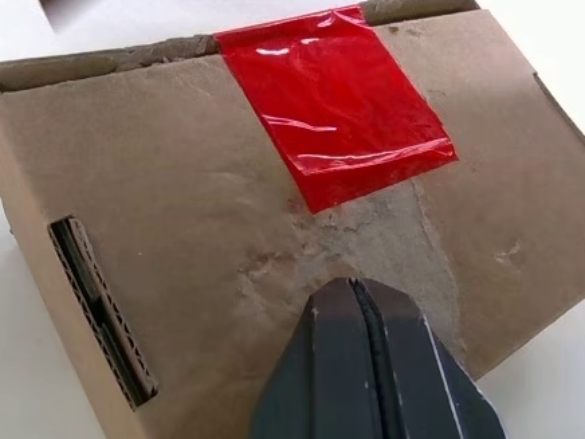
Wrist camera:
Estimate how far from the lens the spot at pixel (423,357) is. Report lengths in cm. around 7 centimeters
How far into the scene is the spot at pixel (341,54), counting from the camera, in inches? around 5 inches
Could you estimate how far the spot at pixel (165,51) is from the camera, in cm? around 12 centimeters
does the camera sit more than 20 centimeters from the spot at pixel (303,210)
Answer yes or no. no
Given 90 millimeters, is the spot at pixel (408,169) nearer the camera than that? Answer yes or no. no
